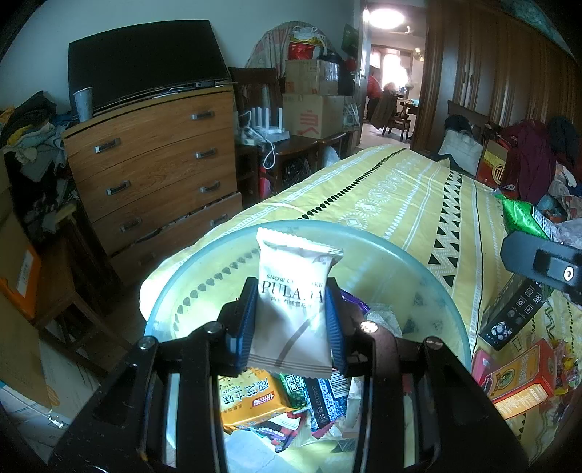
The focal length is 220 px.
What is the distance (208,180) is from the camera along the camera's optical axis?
3.242ft

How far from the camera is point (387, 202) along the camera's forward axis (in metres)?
0.60

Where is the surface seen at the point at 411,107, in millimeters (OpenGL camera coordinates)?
(2294, 2301, -3180)

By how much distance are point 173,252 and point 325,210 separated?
80.0 cm

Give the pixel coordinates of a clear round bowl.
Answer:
(367, 242)

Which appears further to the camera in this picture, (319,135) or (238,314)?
(319,135)

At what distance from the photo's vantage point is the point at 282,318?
9.6 centimetres

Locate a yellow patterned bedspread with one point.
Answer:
[407, 189]

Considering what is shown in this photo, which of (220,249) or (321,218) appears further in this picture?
(321,218)

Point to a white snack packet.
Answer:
(291, 328)

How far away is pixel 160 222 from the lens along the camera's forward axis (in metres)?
0.87

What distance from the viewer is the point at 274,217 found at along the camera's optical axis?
50.1 cm

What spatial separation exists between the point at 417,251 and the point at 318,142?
1.16m

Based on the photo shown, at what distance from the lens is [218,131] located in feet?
2.94

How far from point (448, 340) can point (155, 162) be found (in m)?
0.98

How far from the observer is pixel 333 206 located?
1.835 feet

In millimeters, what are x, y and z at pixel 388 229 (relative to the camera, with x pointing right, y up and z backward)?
(245, 5, -503)

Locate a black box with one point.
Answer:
[517,313]

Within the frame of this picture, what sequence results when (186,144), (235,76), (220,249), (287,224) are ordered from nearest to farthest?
(220,249)
(287,224)
(186,144)
(235,76)

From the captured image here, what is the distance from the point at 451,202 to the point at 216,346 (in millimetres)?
891

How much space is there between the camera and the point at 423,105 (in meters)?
1.50

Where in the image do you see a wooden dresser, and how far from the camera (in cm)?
[153,160], 72.3 cm
